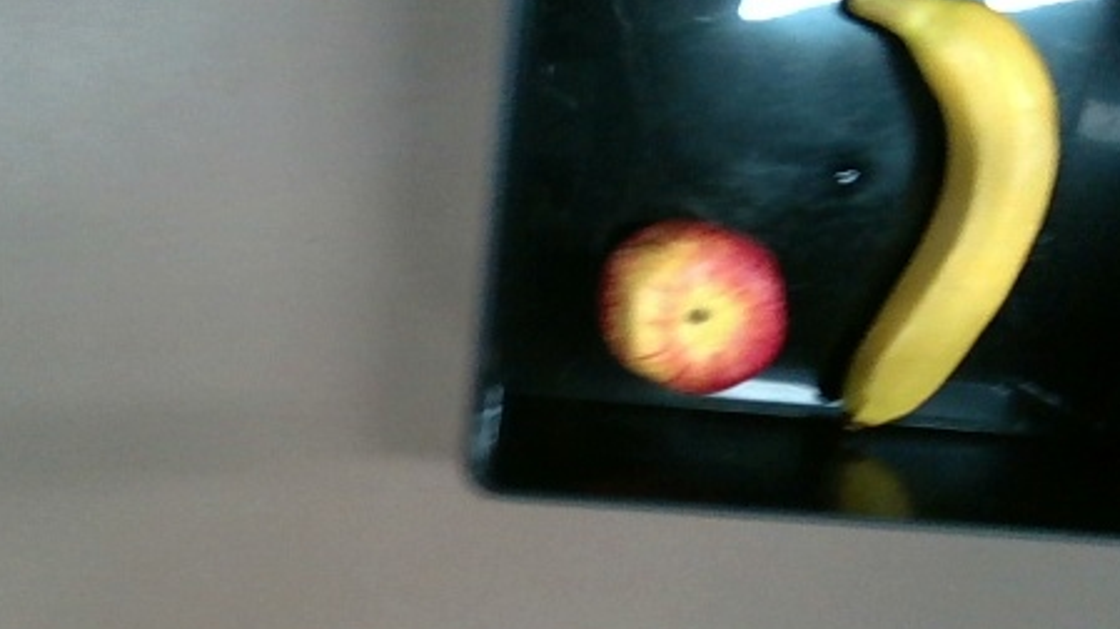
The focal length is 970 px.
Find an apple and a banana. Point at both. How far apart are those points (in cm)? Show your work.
Apple: pixel (689, 290), depth ≈ 37.4 cm
Banana: pixel (989, 81), depth ≈ 38.3 cm
Difference in the image plane ≈ 14.8 cm
Depth difference = 38.3 − 37.4 = 0.9 cm
Distance = √(difference in the image plane² + depth difference²) = √(14.8² + 0.9²) = 14.8 cm
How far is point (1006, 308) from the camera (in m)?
0.441
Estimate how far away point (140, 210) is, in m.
0.426
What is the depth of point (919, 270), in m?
0.417
